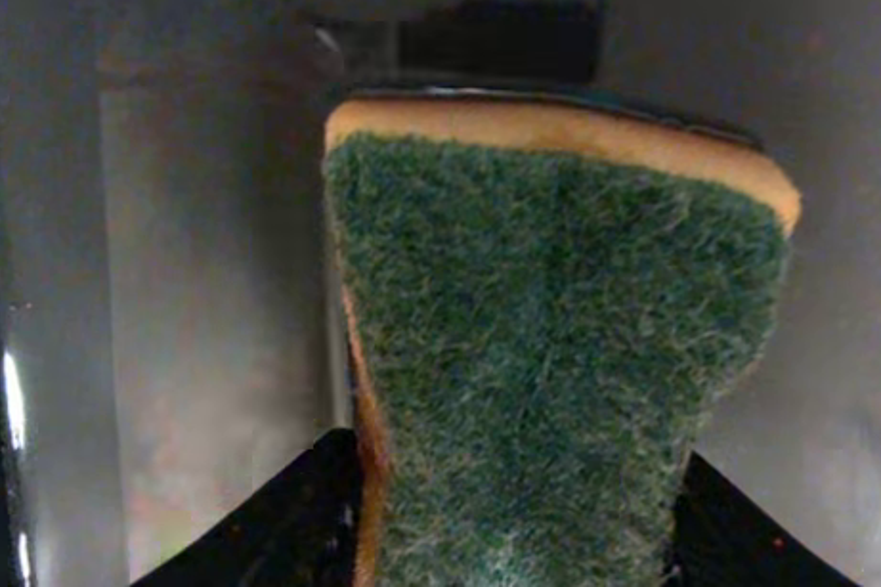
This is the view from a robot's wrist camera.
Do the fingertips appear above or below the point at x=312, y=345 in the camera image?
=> below
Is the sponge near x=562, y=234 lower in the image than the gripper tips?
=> no
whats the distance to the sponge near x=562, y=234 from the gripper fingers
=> 1.7 in
